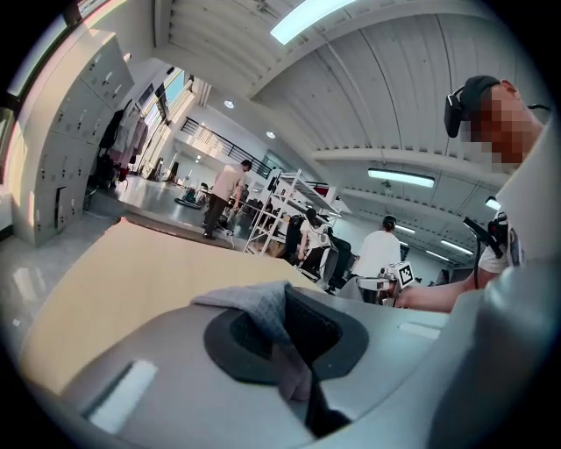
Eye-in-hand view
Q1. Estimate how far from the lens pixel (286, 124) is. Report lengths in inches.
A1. 91.6 in.

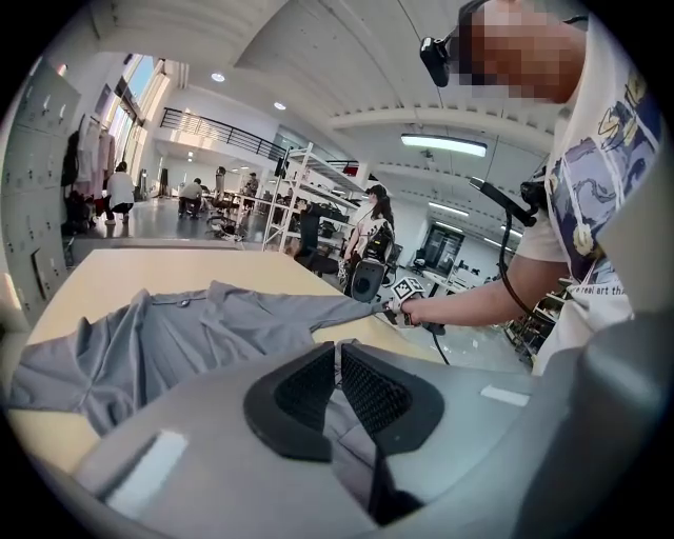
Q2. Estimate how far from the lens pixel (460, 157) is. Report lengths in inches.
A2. 78.6 in.

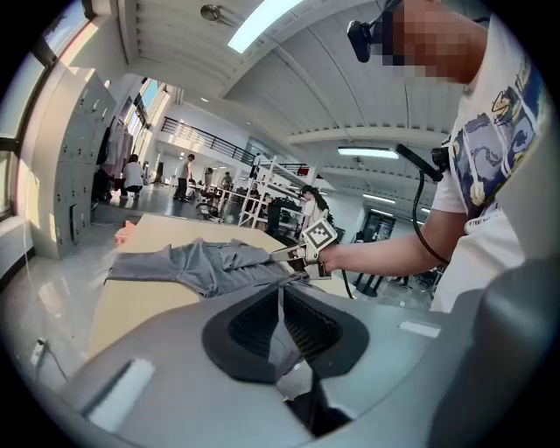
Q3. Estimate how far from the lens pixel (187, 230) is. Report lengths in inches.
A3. 27.9 in.

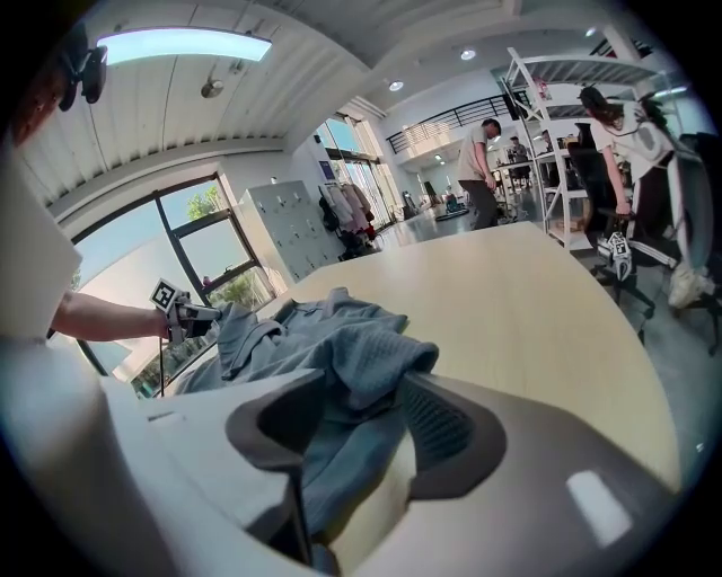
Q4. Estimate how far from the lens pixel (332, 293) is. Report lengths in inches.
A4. 15.2 in.

